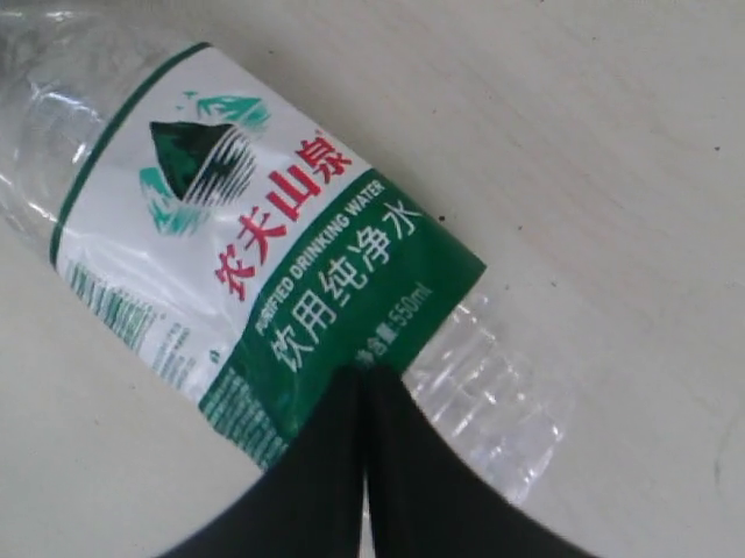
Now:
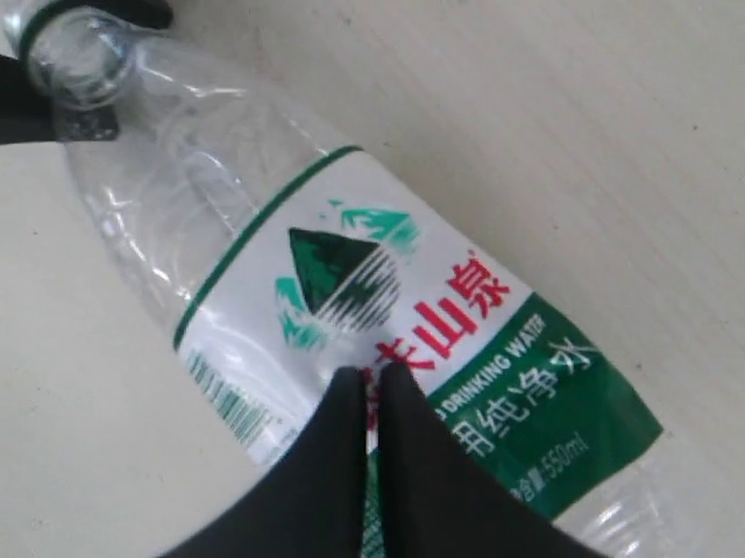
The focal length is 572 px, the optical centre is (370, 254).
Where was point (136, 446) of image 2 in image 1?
[56, 388]
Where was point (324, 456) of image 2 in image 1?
on the gripper
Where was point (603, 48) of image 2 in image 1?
out of view
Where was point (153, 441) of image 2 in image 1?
[72, 379]
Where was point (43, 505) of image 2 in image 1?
out of view
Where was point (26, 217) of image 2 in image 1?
out of view
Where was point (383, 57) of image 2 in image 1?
out of view
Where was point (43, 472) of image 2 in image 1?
out of view
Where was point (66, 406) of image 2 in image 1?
out of view
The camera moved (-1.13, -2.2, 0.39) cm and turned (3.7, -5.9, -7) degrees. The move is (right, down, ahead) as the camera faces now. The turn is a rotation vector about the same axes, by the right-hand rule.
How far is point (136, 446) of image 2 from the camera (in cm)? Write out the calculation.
Match in image 1: (56, 388)
Lens distortion: small
Corrected for the turn = (56, 388) rotated by (-3.7, 5.9, 7) degrees = (109, 385)
Disparity in y = 385 - 446 = -61 px
Pixels from centre = 385 - 254 = 131 px
Depth = (focal length * move down - pixels from centre * move ahead) / disparity = (572 * (-2.2) - 131 * 0.39) / (-61) = (-1258.4 - 51.09) / (-61) = -1309.49 / (-61) = 21.5 cm
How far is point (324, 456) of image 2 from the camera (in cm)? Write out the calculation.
Match in image 1: it moves with the camera, so can't triangulate
Depth ≈ 8.2 cm
